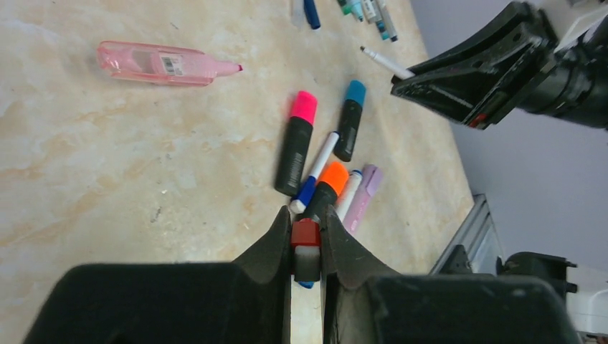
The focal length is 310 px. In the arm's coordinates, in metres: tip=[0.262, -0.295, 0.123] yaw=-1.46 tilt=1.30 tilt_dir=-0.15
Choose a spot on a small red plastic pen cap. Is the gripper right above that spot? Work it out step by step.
Small red plastic pen cap: at (305, 234)
Where the gripper would land: (203, 233)
Offset right in the image ~ -0.023 m (measured parallel to the ground, though from here the point appears right of the landing spot)
Offset up in the image ~ -0.015 m
Image right, in the arm's axes = (cos(yaw), sin(yaw)) = (cos(-1.46), sin(-1.46)) = (0.111, -0.994)
Image up, in the arm's axes = (-sin(yaw), cos(yaw)) = (0.994, 0.111)
Move = offset right * image right + offset up * image up = -0.023 * (0.111, -0.994) + (-0.015) * (0.994, 0.111) = (-0.017, 0.021) m
New position = tip + move = (0.262, -0.295) + (-0.017, 0.021) = (0.245, -0.274) m
Length of the move = sqrt((-0.017)**2 + 0.021**2) = 0.027 m
Lined up (within 0.02 m)? 0.027 >= 0.02, so no
